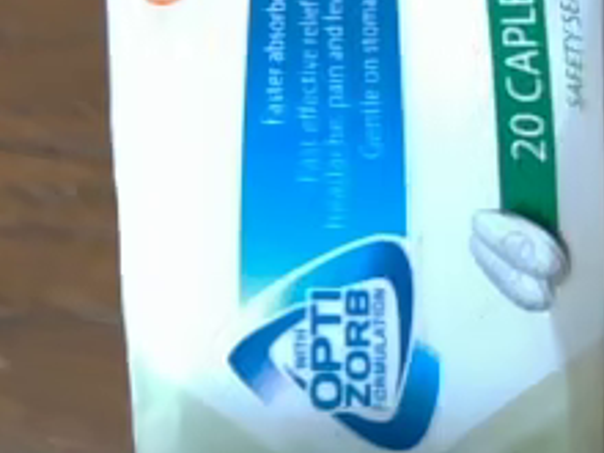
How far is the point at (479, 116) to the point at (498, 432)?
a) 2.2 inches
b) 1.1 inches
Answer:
b)
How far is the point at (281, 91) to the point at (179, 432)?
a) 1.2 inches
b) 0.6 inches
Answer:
a)
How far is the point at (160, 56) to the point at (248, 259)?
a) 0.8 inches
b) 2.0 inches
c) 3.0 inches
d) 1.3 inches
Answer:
a)
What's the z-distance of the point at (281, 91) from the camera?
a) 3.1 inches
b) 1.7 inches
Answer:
a)
